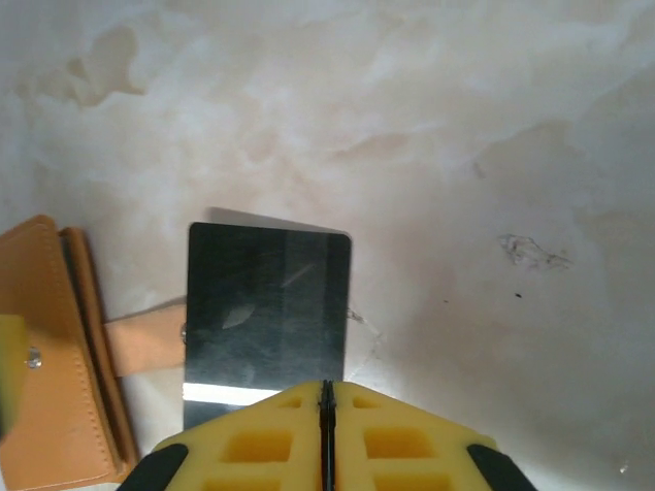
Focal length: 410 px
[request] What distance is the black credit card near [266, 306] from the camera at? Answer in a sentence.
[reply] I'd say 0.122 meters.
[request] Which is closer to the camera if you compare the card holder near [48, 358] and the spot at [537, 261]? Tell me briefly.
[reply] The spot at [537, 261], I think.
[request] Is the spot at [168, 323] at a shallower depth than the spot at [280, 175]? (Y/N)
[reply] N
